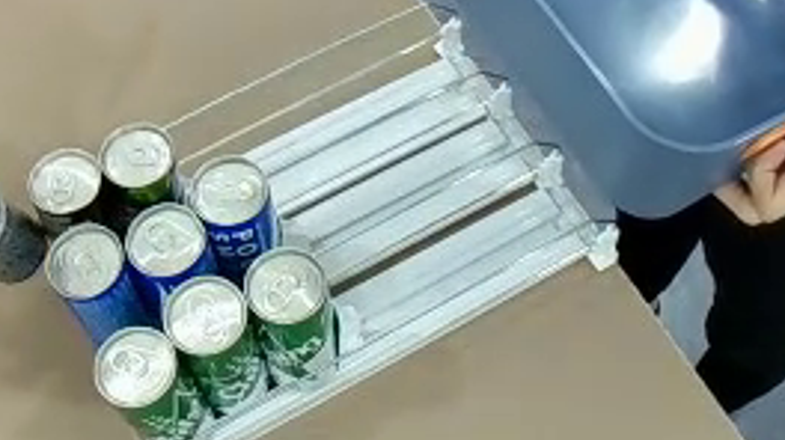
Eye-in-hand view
Which way, right or left, should you tell someone standing in front of the camera and facing it to turn so the dark Pepsi can at (230, 197) is straight ahead?
Right
If you scatter-plot the objects' pixel coordinates on matplotlib's default y-up axes without inverting them, which of the green can at (206, 316) or the dark Pepsi can at (230, 197) is plotted higher?
The green can
In top-left-origin pixel coordinates, is the y of the dark Pepsi can at (230, 197) minus the y of the green can at (206, 316) positive or negative?
Negative
Suppose the lens faces north horizontally: is the green can at (206, 316) more to the east or west of the image centre?
West
